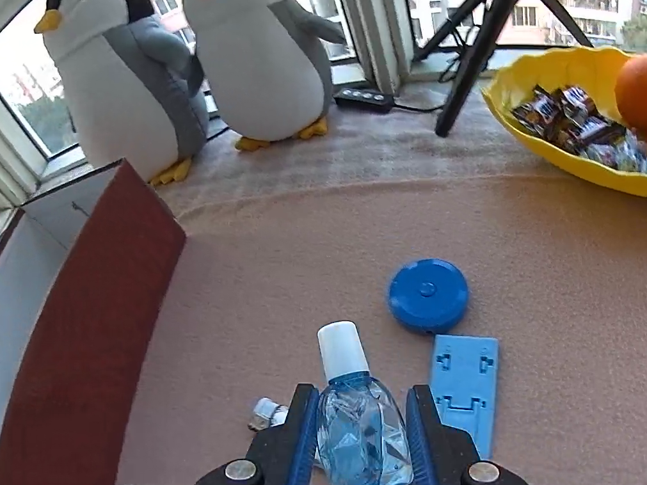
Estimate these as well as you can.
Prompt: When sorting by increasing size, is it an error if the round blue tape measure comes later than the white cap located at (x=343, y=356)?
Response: no

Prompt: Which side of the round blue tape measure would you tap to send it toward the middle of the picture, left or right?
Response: right

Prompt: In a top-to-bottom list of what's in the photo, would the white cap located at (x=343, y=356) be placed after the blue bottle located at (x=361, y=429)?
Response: no

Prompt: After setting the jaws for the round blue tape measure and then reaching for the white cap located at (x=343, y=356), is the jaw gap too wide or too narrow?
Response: too wide

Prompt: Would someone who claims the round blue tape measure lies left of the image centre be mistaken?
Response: yes

